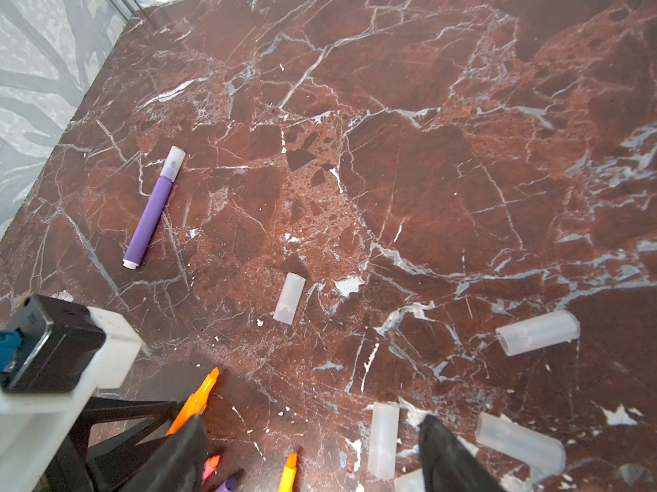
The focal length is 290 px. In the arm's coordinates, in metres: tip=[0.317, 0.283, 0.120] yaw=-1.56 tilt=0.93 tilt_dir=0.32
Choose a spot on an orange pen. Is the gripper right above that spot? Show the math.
Orange pen: at (196, 404)
Spot straight below the gripper: (371, 412)
Gap right in the image: about -0.135 m
Gap up in the image: about 0.002 m
Image right, in the arm's axes = (cos(yaw), sin(yaw)) = (cos(-1.56), sin(-1.56)) = (0.011, -1.000)
Image up, in the arm's axes = (-sin(yaw), cos(yaw)) = (1.000, 0.011)
Move = gap right * image right + gap up * image up = -0.135 * (0.011, -1.000) + 0.002 * (1.000, 0.011) = (0.001, 0.135) m
Goal = tip + move = (0.317, 0.283) + (0.001, 0.135) = (0.318, 0.418) m
Length of the move = sqrt(0.001^2 + 0.135^2) = 0.135 m
Lined up (within 0.02 m)? 0.135 >= 0.02, so no
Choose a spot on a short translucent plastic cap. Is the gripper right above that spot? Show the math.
Short translucent plastic cap: at (533, 333)
Spot straight below the gripper: (371, 412)
Gap right in the image: about 0.093 m
Gap up in the image: about 0.040 m
Image right, in the arm's axes = (cos(yaw), sin(yaw)) = (cos(-1.56), sin(-1.56)) = (0.011, -1.000)
Image up, in the arm's axes = (-sin(yaw), cos(yaw)) = (1.000, 0.011)
Move = gap right * image right + gap up * image up = 0.093 * (0.011, -1.000) + 0.040 * (1.000, 0.011) = (0.041, -0.093) m
Goal = tip + move = (0.317, 0.283) + (0.041, -0.093) = (0.358, 0.190) m
Length of the move = sqrt(0.041^2 + (-0.093)^2) = 0.102 m
Lined up (within 0.02 m)? 0.102 >= 0.02, so no
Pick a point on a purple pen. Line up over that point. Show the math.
Purple pen: at (150, 218)
Spot straight below the gripper: (371, 412)
Gap right in the image: about -0.222 m
Gap up in the image: about 0.170 m
Image right, in the arm's axes = (cos(yaw), sin(yaw)) = (cos(-1.56), sin(-1.56)) = (0.011, -1.000)
Image up, in the arm's axes = (-sin(yaw), cos(yaw)) = (1.000, 0.011)
Move = gap right * image right + gap up * image up = -0.222 * (0.011, -1.000) + 0.170 * (1.000, 0.011) = (0.168, 0.224) m
Goal = tip + move = (0.317, 0.283) + (0.168, 0.224) = (0.485, 0.507) m
Length of the move = sqrt(0.168^2 + 0.224^2) = 0.280 m
Lined up already (within 0.02 m)? 0.280 >= 0.02, so no
